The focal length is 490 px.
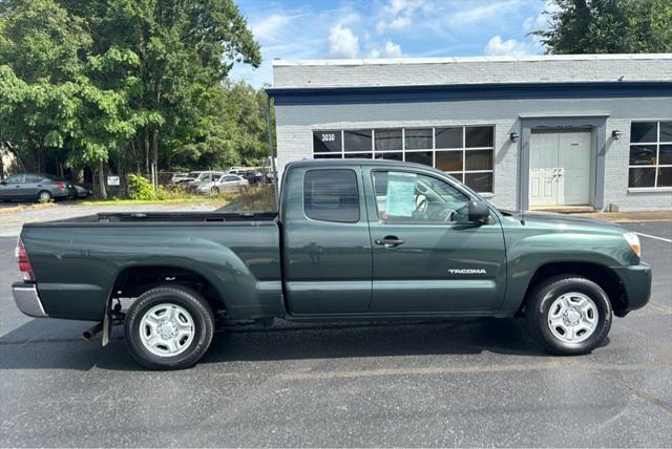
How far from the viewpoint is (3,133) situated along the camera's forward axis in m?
25.0

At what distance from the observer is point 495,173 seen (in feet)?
52.9

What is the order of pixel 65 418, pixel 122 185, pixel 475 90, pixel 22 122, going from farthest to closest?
pixel 122 185
pixel 22 122
pixel 475 90
pixel 65 418

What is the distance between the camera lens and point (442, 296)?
434 centimetres

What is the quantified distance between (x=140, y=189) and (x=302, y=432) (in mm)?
25403

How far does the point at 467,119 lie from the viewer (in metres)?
15.9

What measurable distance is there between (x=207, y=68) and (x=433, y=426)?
26.2m

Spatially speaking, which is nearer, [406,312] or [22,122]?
[406,312]

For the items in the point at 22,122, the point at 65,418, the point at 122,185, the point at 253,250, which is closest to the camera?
the point at 65,418

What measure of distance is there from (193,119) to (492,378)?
24655 millimetres

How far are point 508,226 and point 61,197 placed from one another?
2801 cm

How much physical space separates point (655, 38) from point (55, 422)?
95.0 ft

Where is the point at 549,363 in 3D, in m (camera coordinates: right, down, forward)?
(1.89, 1.23, 4.33)

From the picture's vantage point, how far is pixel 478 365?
432 centimetres

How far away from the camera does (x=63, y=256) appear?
416cm

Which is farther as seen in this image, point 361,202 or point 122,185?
point 122,185

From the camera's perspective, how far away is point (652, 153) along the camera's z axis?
16.3 m

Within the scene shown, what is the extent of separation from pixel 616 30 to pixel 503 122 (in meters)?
13.3

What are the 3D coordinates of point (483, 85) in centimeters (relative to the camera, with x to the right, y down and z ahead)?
(468, -441, 1552)

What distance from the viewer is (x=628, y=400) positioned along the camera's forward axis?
3623 mm

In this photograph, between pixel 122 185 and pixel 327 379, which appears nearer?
pixel 327 379

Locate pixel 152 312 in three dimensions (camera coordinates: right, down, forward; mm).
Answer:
(-1603, 767, 4285)

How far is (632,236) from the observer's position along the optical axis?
452 centimetres
